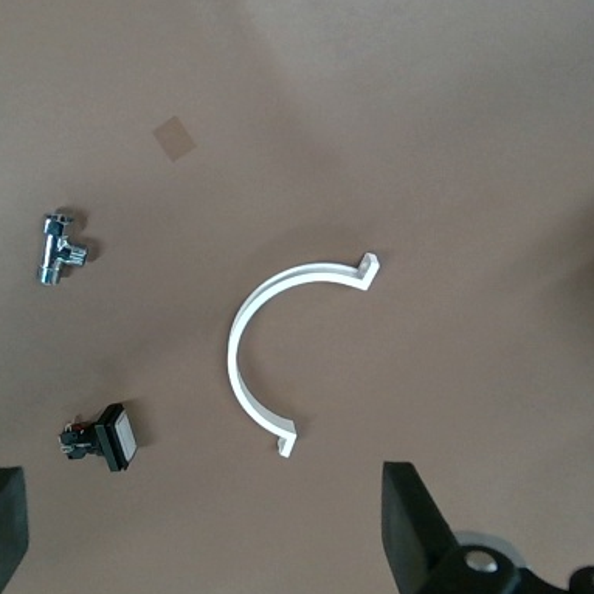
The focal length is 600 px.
(1) Work out how far left or right the small black switch located at (100, 438) is from the claw. (in inches)
Solution: Roughly 4.5 inches left.
(2) Distance from the jaw tips to the small black switch located at (100, 438) along the approach axis in inches?
Solution: Roughly 13.5 inches ahead of the tips.
